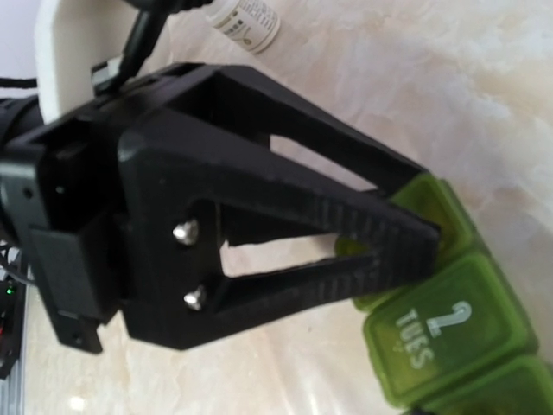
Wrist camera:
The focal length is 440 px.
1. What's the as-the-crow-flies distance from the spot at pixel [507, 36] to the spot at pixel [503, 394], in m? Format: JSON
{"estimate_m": 0.130}
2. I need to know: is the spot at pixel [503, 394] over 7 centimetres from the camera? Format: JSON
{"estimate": true}
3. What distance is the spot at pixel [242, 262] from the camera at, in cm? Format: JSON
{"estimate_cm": 21.3}
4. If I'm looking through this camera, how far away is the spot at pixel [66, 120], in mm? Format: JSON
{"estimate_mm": 106}
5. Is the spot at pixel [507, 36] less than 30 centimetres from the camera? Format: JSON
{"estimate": true}
